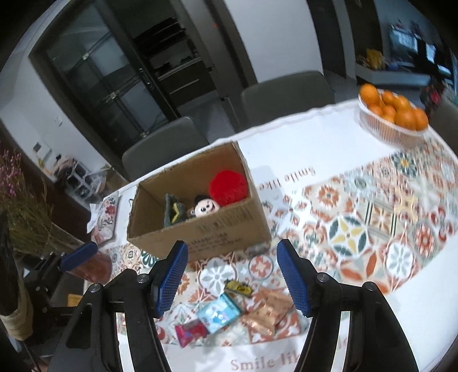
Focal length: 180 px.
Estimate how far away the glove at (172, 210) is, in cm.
38.5
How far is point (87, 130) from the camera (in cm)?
114.0
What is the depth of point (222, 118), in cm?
215.5
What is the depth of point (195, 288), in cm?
33.0
